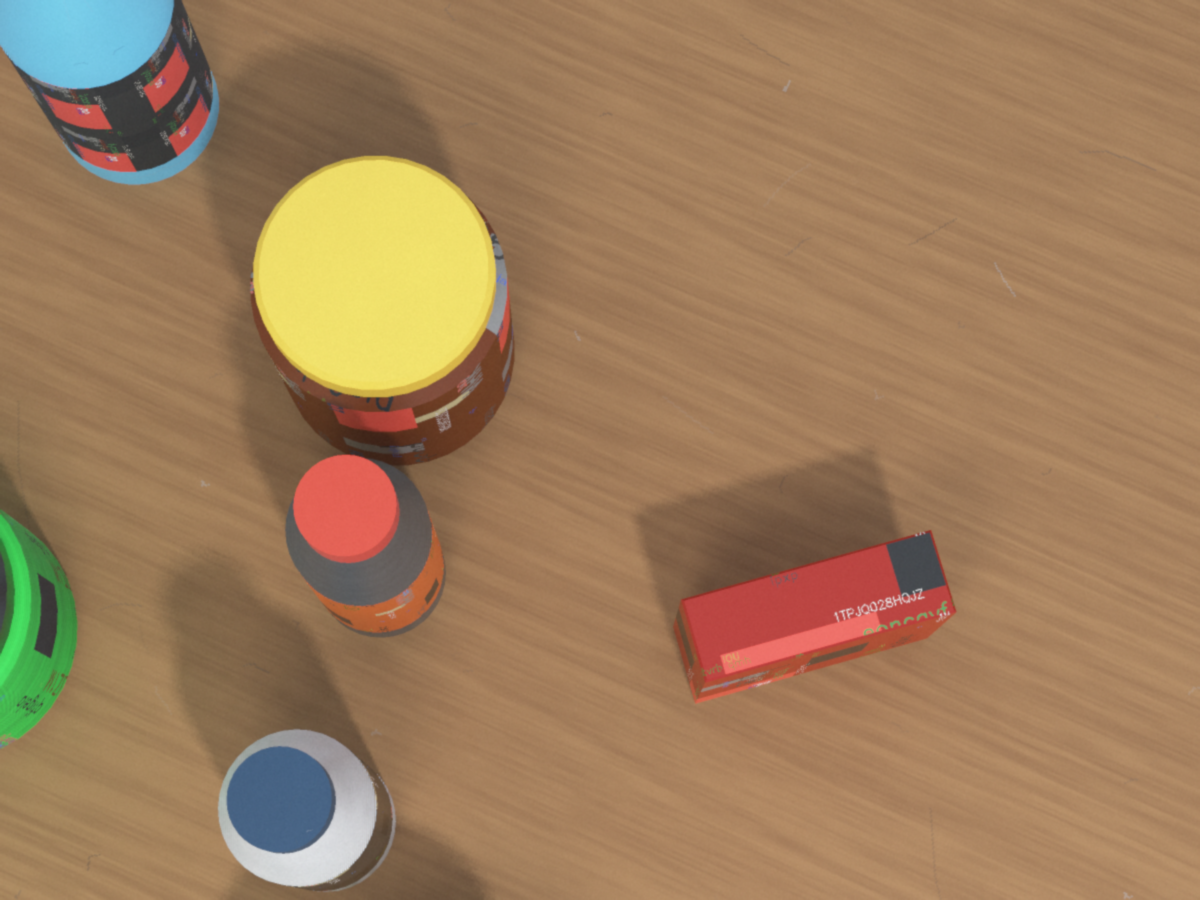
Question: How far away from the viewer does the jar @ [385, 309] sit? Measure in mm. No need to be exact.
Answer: 771 millimeters

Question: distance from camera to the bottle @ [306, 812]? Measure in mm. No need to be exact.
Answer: 718 millimeters

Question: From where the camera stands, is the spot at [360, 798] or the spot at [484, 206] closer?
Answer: The spot at [360, 798]

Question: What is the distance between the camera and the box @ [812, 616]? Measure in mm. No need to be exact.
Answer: 797 millimeters

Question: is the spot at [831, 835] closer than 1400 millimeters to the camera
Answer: Yes

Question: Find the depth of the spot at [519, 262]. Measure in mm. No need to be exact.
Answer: 893 millimeters

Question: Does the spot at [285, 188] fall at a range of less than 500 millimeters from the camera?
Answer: No

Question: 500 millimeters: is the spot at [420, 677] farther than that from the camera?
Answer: Yes

